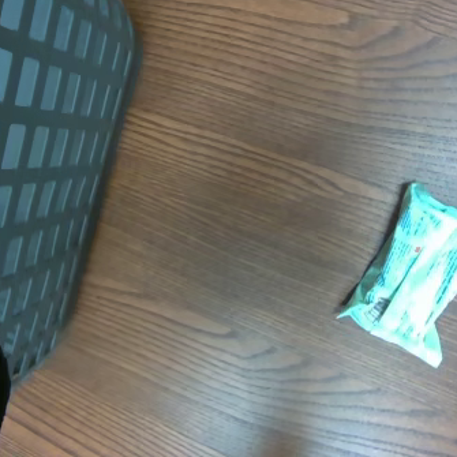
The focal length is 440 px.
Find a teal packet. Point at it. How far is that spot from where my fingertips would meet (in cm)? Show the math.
Where the fingertips would meet: at (228, 369), depth ~ 9.5 cm
Teal packet: at (441, 244), depth ~ 33.9 cm
Forward = object depth - fingertip depth = 33.9 - 9.5 = 24.4 cm
Right of the fingertips ~ 16.1 cm
Down from the fingertips ~ -0.9 cm
Distance = sqrt(forward**2 + right**2 + down**2) = sqrt(24.4**2 + 16.1**2 + (-0.9)**2) = 29.2 cm
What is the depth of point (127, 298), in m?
0.43
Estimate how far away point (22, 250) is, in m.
0.30
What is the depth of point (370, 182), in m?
0.36
